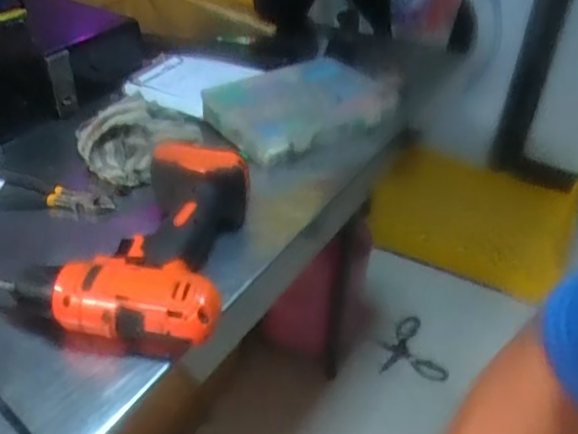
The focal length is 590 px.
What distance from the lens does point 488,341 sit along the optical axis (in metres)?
1.417

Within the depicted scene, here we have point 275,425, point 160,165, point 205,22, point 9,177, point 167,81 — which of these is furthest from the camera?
point 275,425

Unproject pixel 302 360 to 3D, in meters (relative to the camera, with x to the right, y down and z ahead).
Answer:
(0.028, 0.306, 1.291)

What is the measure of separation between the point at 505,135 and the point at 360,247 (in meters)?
0.809

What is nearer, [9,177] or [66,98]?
[9,177]

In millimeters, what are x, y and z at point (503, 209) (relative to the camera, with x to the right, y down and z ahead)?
(618, -24, 1773)

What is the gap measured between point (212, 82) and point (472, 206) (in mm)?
1162

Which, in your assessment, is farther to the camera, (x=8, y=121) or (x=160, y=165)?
(x=8, y=121)

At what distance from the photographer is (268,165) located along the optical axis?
605mm

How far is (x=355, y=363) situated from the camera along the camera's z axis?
53.00 inches

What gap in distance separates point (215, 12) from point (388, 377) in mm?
852

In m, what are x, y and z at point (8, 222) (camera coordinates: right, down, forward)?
(-0.259, 0.006, 0.528)

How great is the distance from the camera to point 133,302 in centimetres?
38.9

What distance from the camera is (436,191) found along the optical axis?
1.707 meters

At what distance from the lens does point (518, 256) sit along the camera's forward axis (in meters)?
1.757

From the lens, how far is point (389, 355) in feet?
4.481

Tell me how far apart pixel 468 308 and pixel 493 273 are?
0.301 metres

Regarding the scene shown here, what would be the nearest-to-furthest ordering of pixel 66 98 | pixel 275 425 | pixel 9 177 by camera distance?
pixel 9 177, pixel 66 98, pixel 275 425

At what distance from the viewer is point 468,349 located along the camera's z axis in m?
1.380

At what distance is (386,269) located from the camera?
155.1 cm

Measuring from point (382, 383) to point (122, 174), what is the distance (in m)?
0.935

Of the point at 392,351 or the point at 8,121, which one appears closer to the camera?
the point at 8,121

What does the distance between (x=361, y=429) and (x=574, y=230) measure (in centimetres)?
88.9
